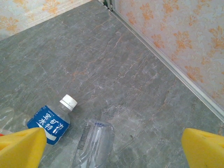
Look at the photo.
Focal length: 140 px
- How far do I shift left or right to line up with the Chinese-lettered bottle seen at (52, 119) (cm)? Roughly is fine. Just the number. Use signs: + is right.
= -11
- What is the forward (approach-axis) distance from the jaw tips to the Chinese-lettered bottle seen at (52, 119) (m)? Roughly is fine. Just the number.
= 0.12
